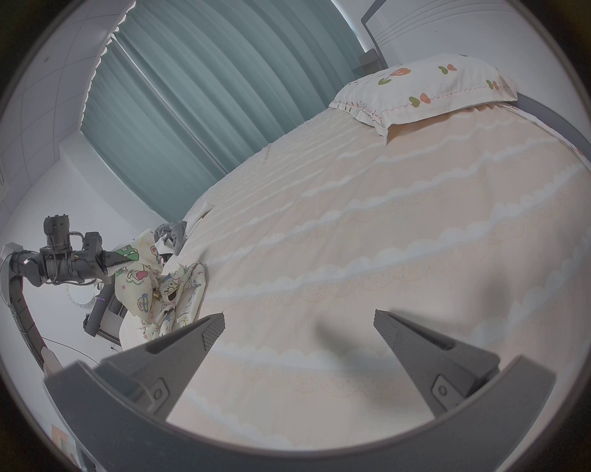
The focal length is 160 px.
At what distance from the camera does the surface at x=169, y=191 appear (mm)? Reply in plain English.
Close to 1783 mm.
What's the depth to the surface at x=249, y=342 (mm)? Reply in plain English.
Around 146 mm.
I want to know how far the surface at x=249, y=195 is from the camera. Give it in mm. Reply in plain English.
Somewhere near 453 mm.
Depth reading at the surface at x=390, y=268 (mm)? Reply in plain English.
Approximately 117 mm.
